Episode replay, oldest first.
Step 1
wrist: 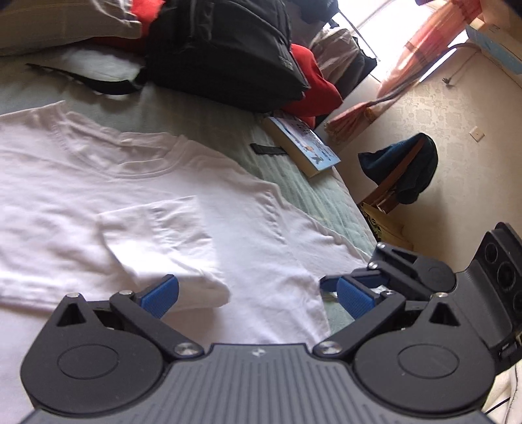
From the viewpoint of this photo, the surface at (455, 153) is 44.6 inches away.
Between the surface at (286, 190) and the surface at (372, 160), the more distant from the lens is the surface at (372, 160).
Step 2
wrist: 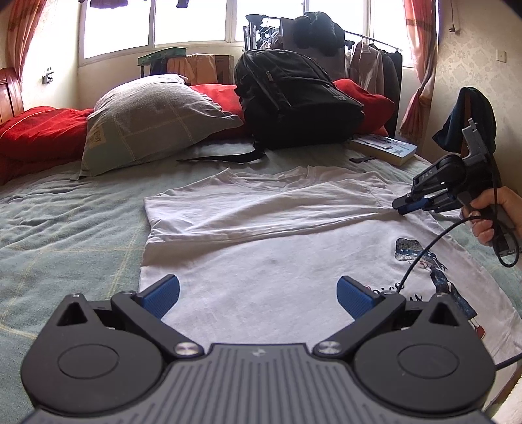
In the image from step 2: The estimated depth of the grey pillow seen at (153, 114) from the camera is 21.7 inches.
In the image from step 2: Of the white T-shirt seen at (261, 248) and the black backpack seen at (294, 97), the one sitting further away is the black backpack.
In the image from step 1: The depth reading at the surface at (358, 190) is 62.2 inches.
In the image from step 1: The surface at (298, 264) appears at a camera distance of 11.8 inches.
